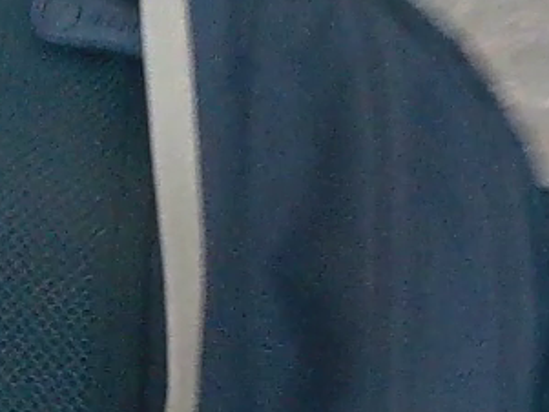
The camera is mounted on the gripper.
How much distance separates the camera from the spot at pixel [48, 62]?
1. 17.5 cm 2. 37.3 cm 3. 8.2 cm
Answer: 1
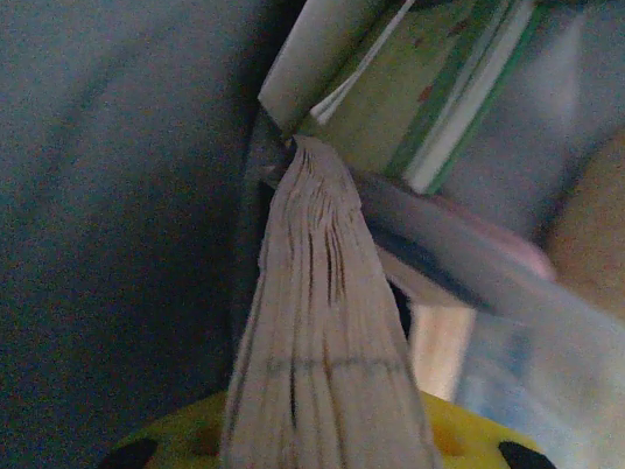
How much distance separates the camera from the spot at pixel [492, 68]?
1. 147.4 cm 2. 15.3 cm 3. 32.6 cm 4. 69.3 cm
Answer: 2
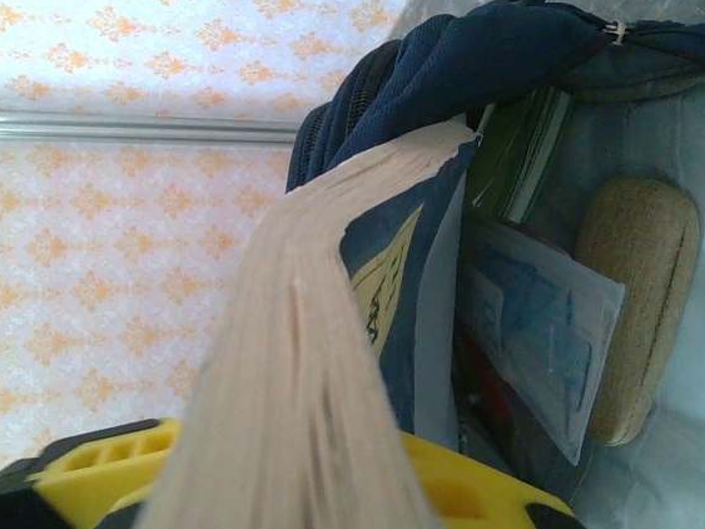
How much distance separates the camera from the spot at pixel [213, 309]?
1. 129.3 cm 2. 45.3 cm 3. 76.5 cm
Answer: 3
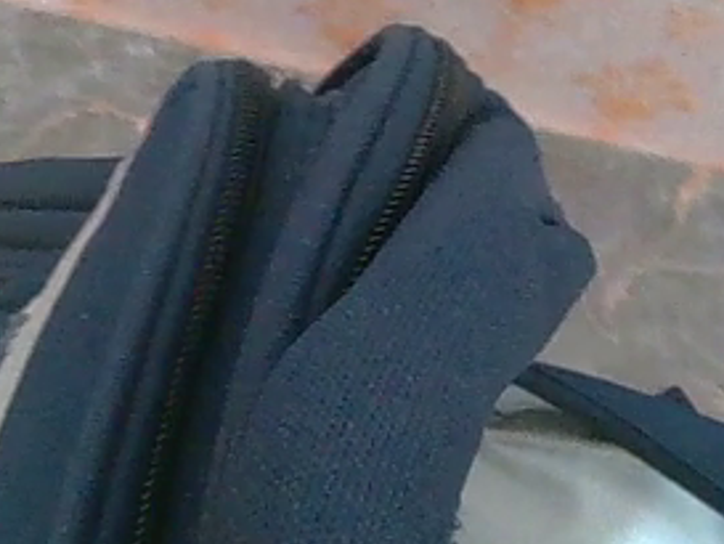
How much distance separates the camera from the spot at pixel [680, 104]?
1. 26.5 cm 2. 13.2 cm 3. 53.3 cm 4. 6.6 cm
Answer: 3
